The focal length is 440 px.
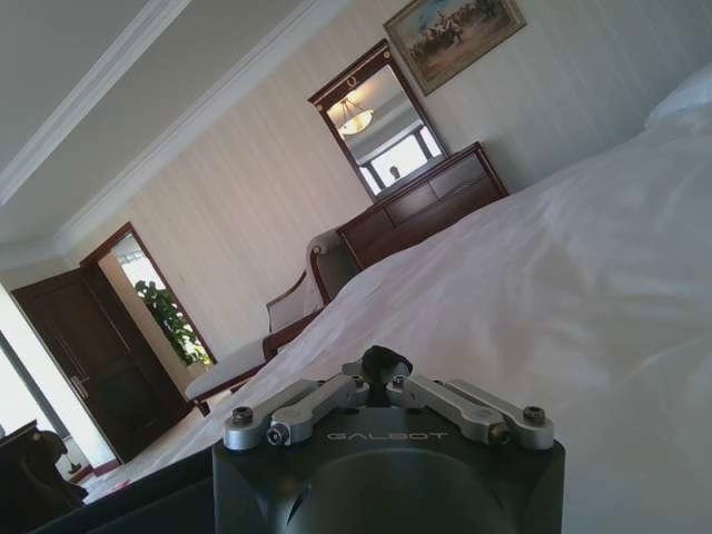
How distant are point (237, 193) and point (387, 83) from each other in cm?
162.9

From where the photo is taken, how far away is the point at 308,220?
3.790m

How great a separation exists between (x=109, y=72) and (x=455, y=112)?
238.9 centimetres

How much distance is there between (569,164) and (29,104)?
11.820 feet

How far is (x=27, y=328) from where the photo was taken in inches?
161.83

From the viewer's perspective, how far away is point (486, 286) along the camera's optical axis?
533mm

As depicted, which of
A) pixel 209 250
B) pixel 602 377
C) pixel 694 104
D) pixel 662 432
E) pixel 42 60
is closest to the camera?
pixel 662 432

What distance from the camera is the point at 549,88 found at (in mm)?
2953

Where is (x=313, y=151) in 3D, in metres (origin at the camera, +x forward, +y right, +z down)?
(3.617, -0.312, -0.989)

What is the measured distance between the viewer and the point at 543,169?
3.083 m

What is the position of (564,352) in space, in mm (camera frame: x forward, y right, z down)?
(318, 157, 59)

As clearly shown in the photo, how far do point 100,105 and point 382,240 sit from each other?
2198 mm

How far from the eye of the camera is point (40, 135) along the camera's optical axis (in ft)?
10.223

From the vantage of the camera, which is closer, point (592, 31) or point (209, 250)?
point (592, 31)

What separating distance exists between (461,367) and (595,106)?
10.394ft

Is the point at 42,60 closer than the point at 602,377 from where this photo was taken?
No

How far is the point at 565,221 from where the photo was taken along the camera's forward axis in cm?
59.0

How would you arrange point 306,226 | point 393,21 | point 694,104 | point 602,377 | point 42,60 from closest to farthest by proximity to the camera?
1. point 602,377
2. point 694,104
3. point 42,60
4. point 393,21
5. point 306,226

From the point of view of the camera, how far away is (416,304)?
64.6cm

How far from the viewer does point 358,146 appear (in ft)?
11.299

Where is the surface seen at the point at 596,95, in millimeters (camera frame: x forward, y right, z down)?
(2869, 1631, -1169)

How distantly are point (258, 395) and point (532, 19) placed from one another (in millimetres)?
3189

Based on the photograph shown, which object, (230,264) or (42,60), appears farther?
(230,264)
